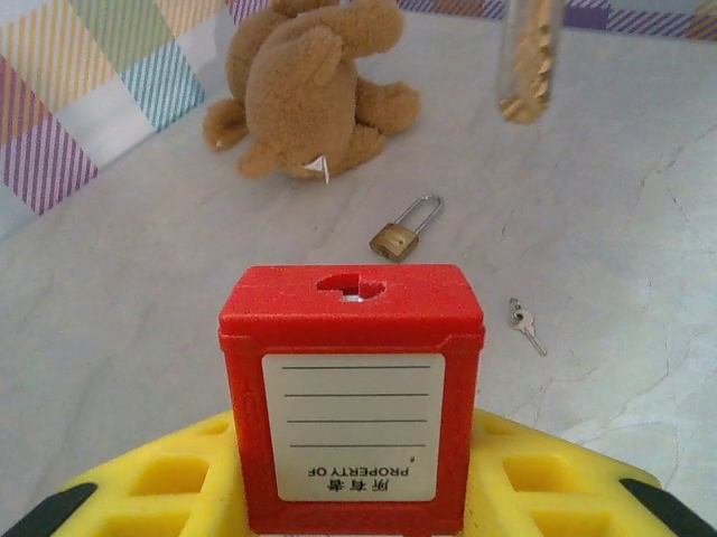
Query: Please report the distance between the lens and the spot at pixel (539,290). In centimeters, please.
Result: 29.9 cm
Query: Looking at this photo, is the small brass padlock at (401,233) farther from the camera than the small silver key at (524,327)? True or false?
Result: True
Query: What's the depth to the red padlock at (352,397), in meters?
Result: 0.065 m
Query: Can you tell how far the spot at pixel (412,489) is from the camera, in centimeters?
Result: 7.0 cm
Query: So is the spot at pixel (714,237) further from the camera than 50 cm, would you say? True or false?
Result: False
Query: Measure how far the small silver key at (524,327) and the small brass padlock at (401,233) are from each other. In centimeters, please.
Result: 11.5 cm
